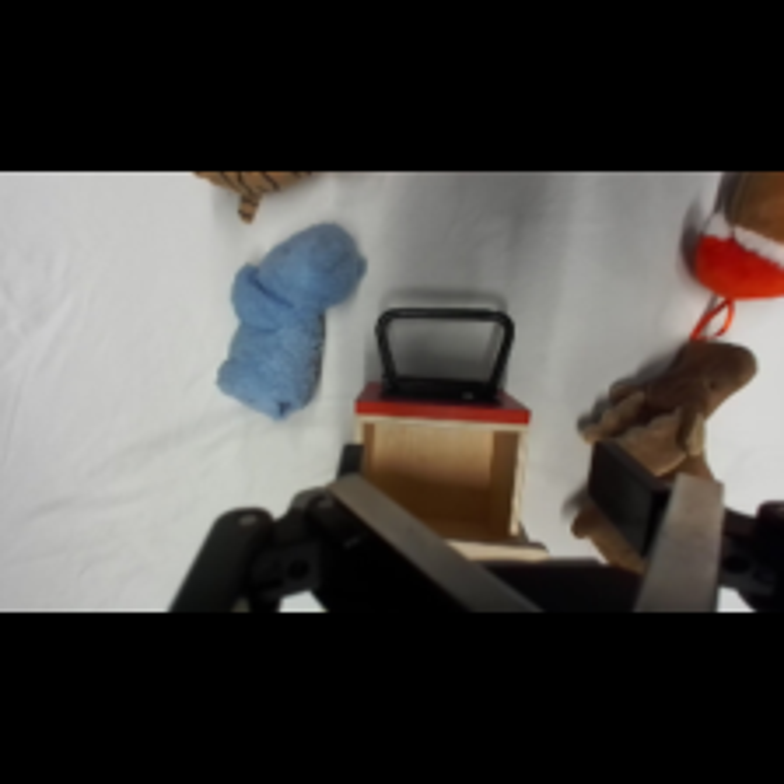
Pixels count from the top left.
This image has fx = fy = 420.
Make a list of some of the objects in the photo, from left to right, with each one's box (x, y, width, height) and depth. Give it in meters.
1. blue plush toy: [217, 224, 151, 196]; 0.302 m
2. wooden drawer box: [357, 385, 175, 157]; 0.366 m
3. brown plush toy: [574, 340, 182, 230]; 0.316 m
4. red and brown plush toy: [693, 172, 91, 164]; 0.297 m

